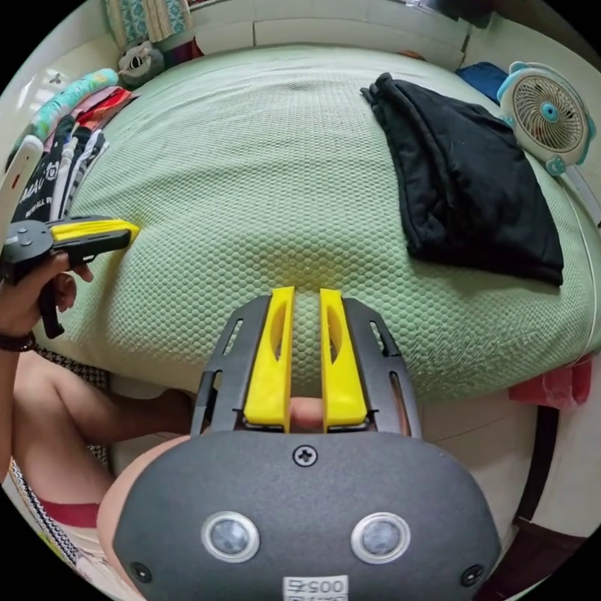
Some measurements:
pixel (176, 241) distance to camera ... 20.1 cm
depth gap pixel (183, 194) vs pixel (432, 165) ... 6.4 cm
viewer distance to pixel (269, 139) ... 24.1 cm
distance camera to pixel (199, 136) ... 26.5 cm
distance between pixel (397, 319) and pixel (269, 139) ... 28.4 cm
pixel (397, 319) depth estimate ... 16.3 cm
